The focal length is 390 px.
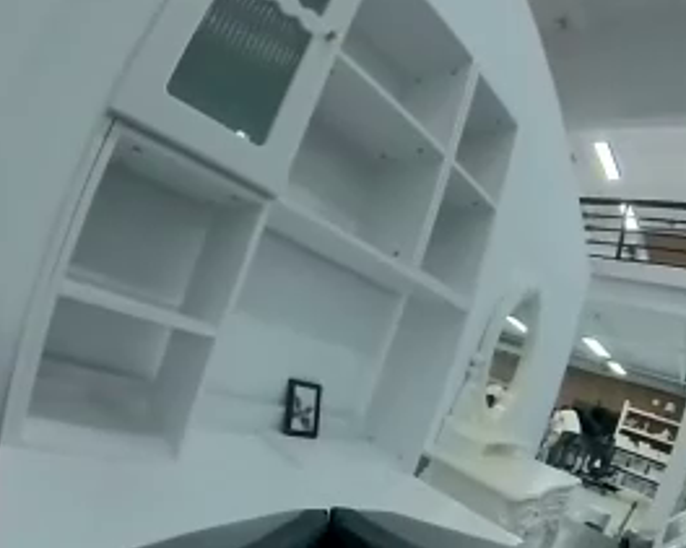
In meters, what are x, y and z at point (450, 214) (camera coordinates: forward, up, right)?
(1.305, 0.205, 0.362)

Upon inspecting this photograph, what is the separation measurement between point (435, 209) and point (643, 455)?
23.639 ft

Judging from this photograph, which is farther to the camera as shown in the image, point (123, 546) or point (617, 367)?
point (617, 367)

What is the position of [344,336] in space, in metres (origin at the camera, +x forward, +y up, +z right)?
(1.215, -0.195, 0.004)

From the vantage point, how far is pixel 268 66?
65.6 centimetres

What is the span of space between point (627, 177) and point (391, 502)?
6113 mm

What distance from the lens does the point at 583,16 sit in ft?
14.101

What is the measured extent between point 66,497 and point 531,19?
2.554m

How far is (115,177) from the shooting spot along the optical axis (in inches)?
29.13

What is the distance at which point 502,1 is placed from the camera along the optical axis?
1.603 m

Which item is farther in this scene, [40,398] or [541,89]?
[541,89]

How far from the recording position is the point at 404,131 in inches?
38.30

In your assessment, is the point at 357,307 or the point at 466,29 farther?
the point at 466,29

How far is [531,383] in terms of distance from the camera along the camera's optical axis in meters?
2.137

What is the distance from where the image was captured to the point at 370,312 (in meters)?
1.275

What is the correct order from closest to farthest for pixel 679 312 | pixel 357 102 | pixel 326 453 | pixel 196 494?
pixel 196 494 → pixel 357 102 → pixel 326 453 → pixel 679 312

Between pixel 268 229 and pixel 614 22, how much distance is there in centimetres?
596.5

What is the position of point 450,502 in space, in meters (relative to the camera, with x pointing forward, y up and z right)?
(0.945, -0.619, 0.301)

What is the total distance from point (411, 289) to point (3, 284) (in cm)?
101.8

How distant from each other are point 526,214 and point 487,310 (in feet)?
1.811

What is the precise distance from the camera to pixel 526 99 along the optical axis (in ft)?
5.843

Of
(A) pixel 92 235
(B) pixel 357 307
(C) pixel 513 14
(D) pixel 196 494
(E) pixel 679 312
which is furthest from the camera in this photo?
(E) pixel 679 312

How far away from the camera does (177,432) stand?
0.653 m
